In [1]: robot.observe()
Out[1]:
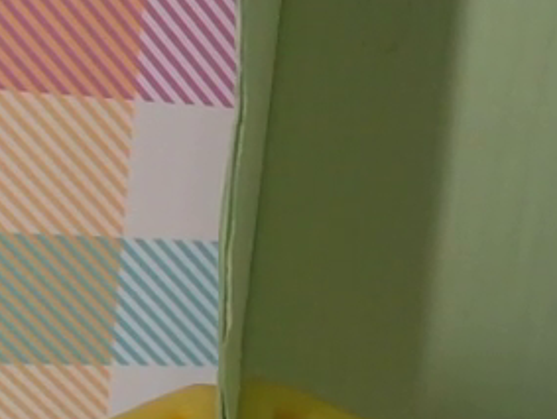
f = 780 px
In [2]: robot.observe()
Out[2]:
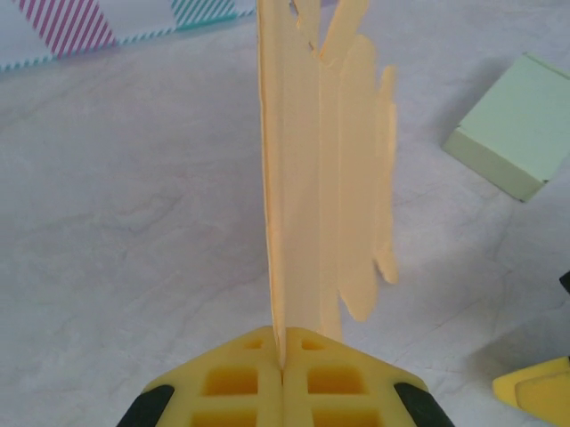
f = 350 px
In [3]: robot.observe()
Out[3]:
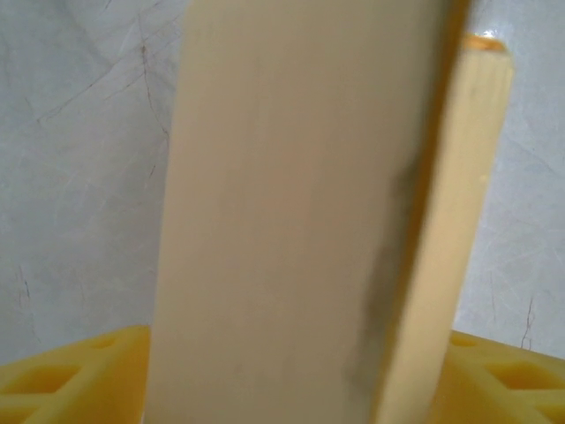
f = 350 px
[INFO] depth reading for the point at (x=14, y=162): 158 mm.
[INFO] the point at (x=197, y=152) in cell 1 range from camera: 479 mm.
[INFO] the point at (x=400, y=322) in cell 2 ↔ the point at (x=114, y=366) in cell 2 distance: 271 mm.
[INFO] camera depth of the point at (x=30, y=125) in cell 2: 423 mm.
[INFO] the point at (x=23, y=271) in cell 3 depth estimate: 165 mm.
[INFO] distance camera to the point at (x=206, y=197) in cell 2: 385 mm.
